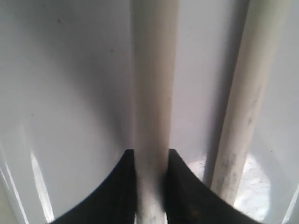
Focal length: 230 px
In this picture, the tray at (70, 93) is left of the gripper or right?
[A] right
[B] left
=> B
